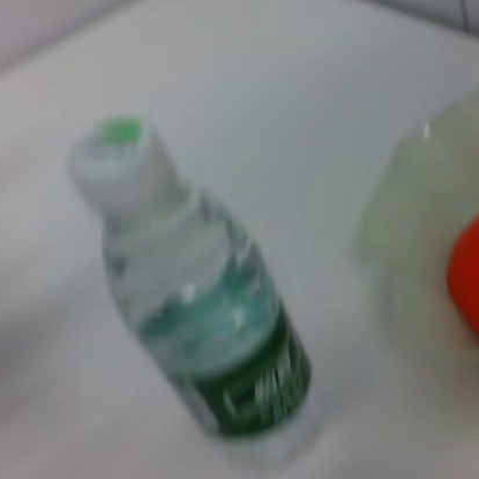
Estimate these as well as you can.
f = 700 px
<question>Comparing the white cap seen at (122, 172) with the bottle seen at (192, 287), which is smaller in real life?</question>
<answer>the white cap</answer>
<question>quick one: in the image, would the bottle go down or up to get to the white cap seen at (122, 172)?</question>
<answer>up</answer>
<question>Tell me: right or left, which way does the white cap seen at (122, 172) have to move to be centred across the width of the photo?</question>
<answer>right</answer>
